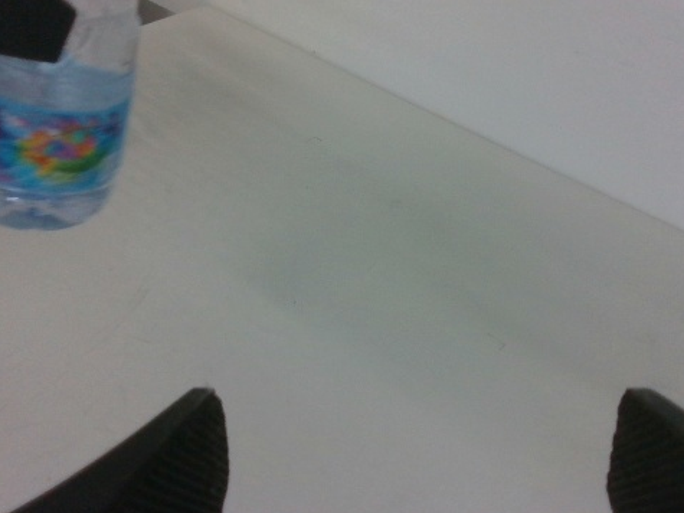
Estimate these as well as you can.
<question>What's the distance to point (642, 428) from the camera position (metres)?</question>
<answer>approx. 0.102 m</answer>
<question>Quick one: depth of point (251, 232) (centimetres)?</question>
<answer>approx. 51.4 cm</answer>
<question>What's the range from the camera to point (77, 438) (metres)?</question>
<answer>approx. 0.384 m</answer>
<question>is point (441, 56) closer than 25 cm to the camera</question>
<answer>no</answer>
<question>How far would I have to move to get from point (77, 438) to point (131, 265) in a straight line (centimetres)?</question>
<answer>approx. 14.0 cm</answer>
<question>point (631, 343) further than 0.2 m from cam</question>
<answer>yes</answer>
